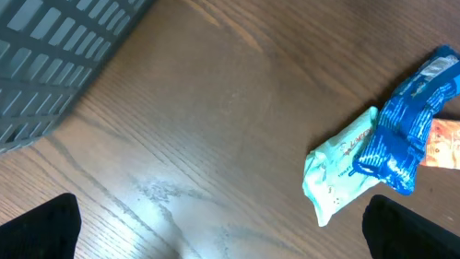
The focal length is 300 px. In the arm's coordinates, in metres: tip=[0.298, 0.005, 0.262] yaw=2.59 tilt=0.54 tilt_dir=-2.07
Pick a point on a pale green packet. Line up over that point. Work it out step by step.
Pale green packet: at (335, 183)
Going straight down, the gripper lands at: (224, 152)
Offset right in the picture ~ 0.121 m
Offset up in the picture ~ -0.030 m
Picture right, in the arm's axes = (cos(yaw), sin(yaw)) = (cos(2.59), sin(2.59)) = (-0.852, 0.524)
Picture up, in the arm's axes = (-sin(yaw), cos(yaw)) = (-0.524, -0.852)
Move = offset right * picture right + offset up * picture up = 0.121 * (-0.852, 0.524) + (-0.030) * (-0.524, -0.852) = (-0.087, 0.089) m
Target = tip + move = (0.298, 0.005) + (-0.087, 0.089) = (0.211, 0.094) m
Distance to move = sqrt((-0.087)**2 + 0.089**2) = 0.124 m
Lined up already (within 0.02 m)? 0.124 >= 0.02, so no
